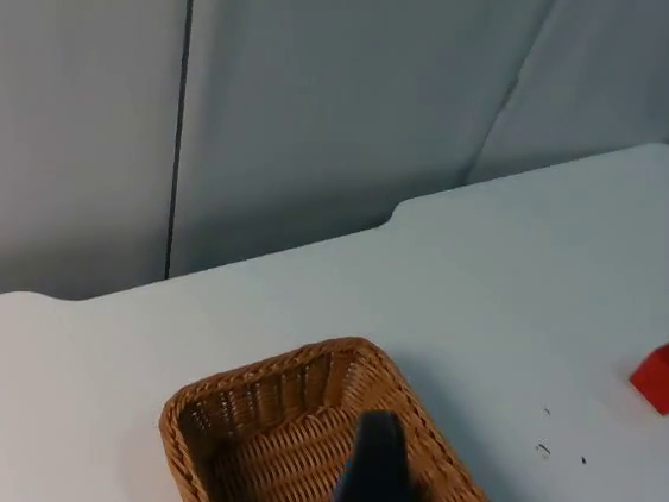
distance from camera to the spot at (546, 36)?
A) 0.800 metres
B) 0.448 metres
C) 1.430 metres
A
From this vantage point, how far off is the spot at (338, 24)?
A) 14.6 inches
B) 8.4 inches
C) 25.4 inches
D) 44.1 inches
C
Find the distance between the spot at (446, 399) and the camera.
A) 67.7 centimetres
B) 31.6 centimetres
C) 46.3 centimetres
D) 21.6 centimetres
A
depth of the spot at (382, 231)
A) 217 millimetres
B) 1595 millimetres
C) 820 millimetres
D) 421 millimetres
C
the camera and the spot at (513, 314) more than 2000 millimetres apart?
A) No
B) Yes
A
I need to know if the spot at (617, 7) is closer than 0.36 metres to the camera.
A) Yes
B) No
B
